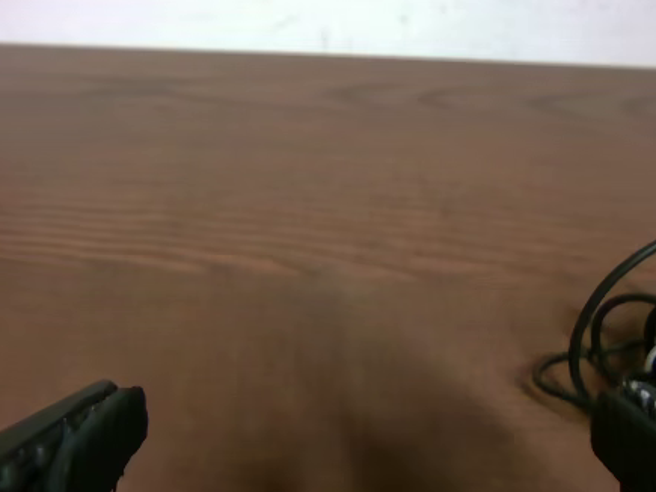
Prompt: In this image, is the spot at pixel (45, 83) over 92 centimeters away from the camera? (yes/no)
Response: No.

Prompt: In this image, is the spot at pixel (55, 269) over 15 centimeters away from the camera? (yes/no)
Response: Yes.

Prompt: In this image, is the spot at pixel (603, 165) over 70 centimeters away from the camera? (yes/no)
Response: No.

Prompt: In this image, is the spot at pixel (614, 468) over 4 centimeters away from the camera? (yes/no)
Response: Yes.

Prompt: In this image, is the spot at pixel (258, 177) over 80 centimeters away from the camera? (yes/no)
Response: No.

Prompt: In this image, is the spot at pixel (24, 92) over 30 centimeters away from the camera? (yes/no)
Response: Yes.

